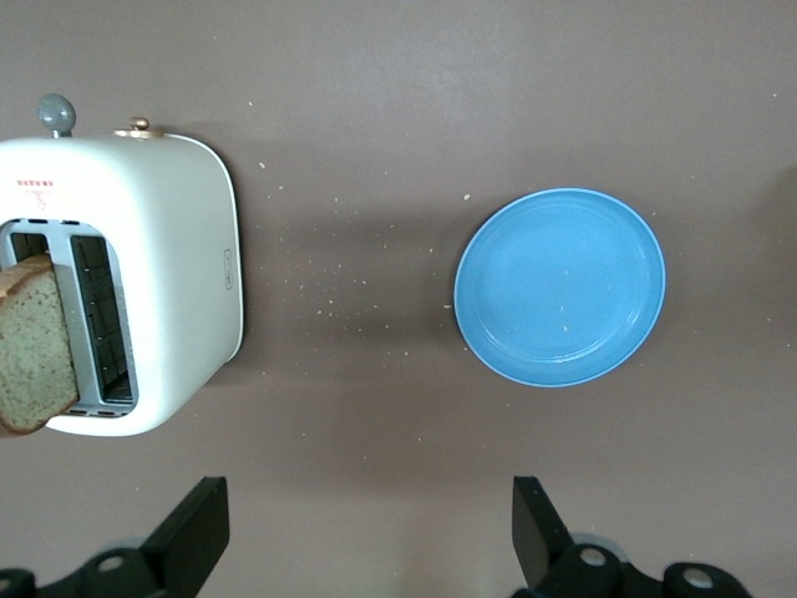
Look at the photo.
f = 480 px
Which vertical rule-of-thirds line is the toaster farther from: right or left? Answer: Right.
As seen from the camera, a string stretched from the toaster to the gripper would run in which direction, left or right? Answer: Right.
